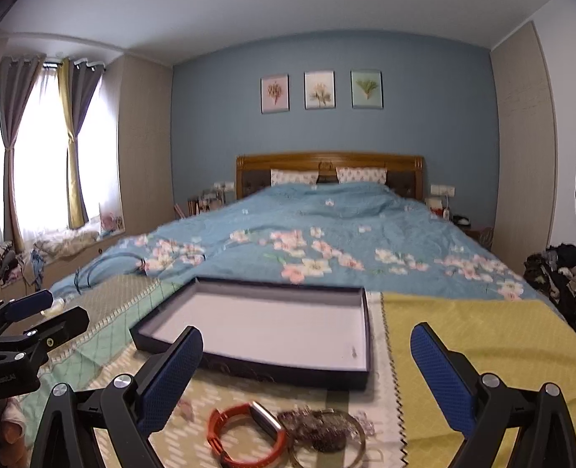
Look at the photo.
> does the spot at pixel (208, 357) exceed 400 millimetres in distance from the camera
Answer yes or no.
No.
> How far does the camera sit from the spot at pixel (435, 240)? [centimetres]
100.4
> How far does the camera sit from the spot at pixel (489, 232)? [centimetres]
201.3
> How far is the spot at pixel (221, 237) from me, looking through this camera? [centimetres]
110.8
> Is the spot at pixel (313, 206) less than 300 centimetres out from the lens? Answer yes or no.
Yes.
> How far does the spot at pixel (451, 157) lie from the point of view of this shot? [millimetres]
2006
